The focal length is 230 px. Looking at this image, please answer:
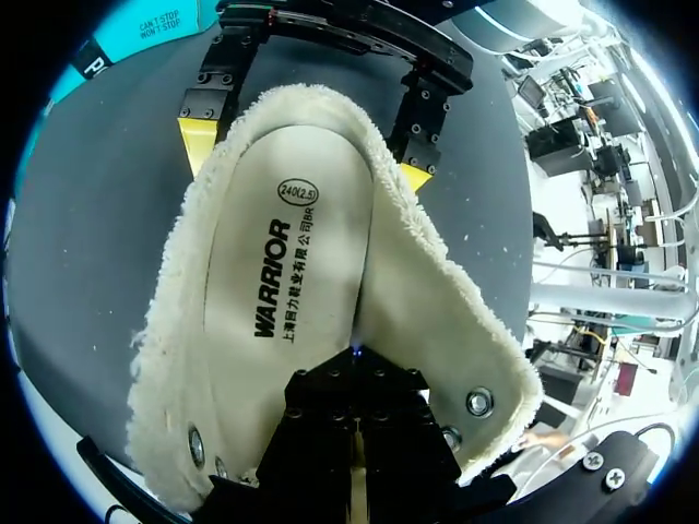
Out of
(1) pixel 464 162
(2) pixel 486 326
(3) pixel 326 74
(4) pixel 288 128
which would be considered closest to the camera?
(2) pixel 486 326

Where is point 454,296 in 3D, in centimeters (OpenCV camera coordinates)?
(3.4, 1.0, 7.5)

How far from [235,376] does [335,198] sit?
0.302ft

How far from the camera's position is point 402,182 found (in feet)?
0.288

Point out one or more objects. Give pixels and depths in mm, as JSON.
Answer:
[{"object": "pale insole", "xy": [284, 252], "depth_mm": 90}, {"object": "fleecy collar", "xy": [437, 317], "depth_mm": 81}]

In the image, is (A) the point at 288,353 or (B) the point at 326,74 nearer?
(A) the point at 288,353

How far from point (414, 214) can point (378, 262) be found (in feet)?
0.084

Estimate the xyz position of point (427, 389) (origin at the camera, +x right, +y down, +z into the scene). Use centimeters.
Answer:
(2.7, 4.5, 7.5)

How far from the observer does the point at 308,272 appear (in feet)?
0.307

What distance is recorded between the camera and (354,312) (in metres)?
0.105

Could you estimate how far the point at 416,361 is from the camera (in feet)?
0.292

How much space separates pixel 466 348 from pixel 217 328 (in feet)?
0.318

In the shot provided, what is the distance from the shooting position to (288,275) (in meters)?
0.091

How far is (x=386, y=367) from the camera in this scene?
0.089 m

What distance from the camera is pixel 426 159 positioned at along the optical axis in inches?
3.98

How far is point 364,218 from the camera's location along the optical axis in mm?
100

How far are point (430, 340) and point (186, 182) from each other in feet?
0.471

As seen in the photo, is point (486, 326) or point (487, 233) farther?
point (487, 233)
